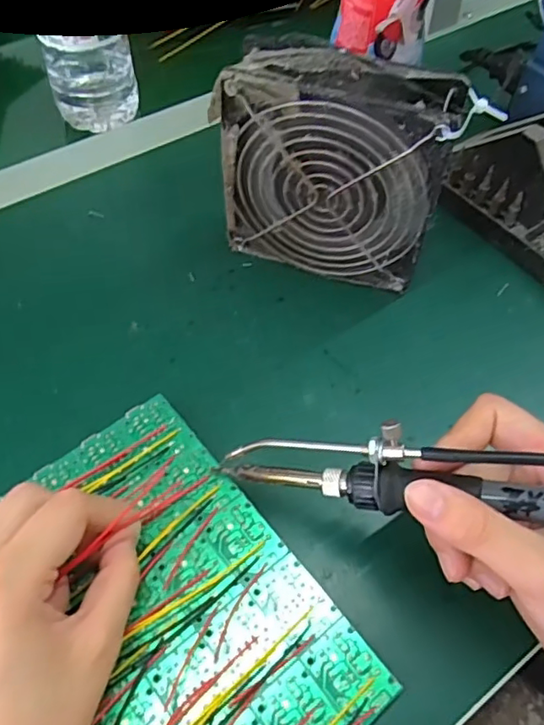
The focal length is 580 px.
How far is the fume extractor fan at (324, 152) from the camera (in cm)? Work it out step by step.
Edge pixels: (207, 117), (447, 168)
True size ~ 13.9 cm
Size in the image = sqrt((447 - 207)**2 + (168 - 117)**2) = 245 px
Depth = focal length * true size / size in the image = 580 * 13.9 / 245 = 32.9 cm
